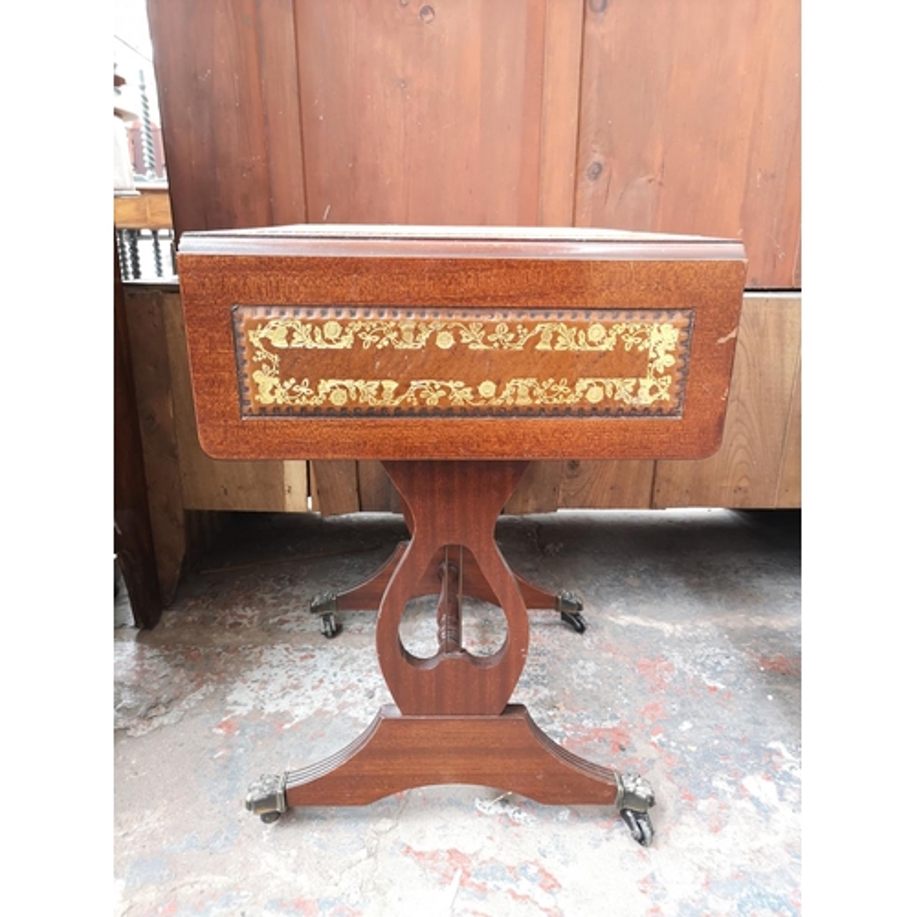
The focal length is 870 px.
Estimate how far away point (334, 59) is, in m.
1.150
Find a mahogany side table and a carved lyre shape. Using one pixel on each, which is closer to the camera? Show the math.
Mahogany side table: pixel (459, 441), depth ≈ 72.5 cm
Carved lyre shape: pixel (468, 530), depth ≈ 81.2 cm
Compare the depths: 72.5 < 81.2
Closer: mahogany side table
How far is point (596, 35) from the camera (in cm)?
115.5
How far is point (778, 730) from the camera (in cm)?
100.6
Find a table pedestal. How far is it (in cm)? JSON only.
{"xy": [455, 677], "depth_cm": 85.1}
